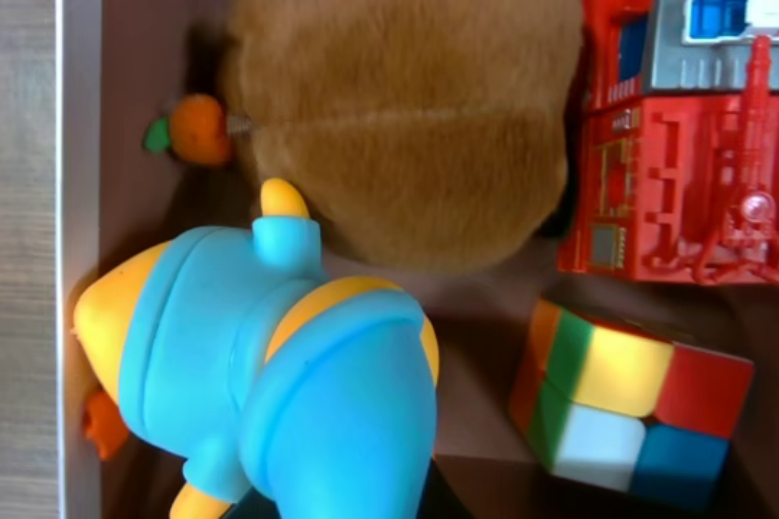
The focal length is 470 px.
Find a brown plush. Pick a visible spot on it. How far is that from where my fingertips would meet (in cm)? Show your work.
Where the fingertips would meet: at (352, 426), depth: about 9.5 cm
Brown plush: at (400, 94), depth: about 11.1 cm
Forward = object depth - fingertip depth = 11.1 - 9.5 = 1.6 cm
Right of the fingertips: about 1.1 cm
Down from the fingertips: about -7.3 cm
Total distance = sqrt(forward^2 + right^2 + down^2) = sqrt(1.6^2 + 1.1^2 + (-7.3)^2) = 7.6 cm
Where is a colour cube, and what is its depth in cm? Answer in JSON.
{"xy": [626, 398], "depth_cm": 13.8}
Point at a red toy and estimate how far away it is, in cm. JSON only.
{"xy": [697, 159], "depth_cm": 11.4}
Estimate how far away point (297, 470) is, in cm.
6.8
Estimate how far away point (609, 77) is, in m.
0.130
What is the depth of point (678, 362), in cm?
13.5
